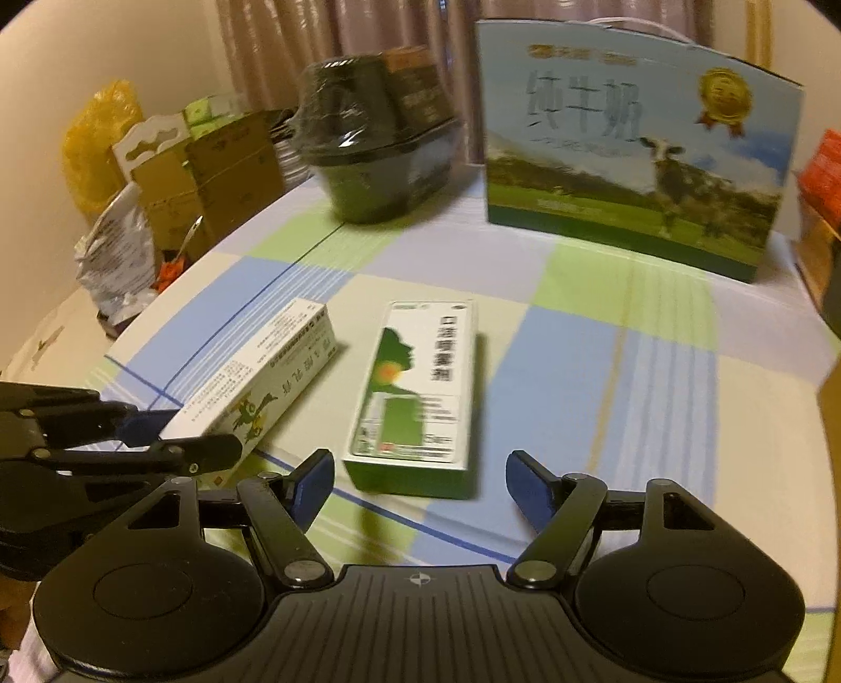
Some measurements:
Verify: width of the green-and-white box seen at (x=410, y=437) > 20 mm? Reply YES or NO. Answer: YES
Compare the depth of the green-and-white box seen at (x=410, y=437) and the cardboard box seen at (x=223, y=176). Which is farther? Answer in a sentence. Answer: In terms of distance to the camera, between the green-and-white box seen at (x=410, y=437) and the cardboard box seen at (x=223, y=176) the larger belongs to the cardboard box.
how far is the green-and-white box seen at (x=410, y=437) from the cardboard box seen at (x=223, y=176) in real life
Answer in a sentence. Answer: Between the cardboard box seen at (x=223, y=176) and the green-and-white box seen at (x=410, y=437), the distance is 1070 mm.
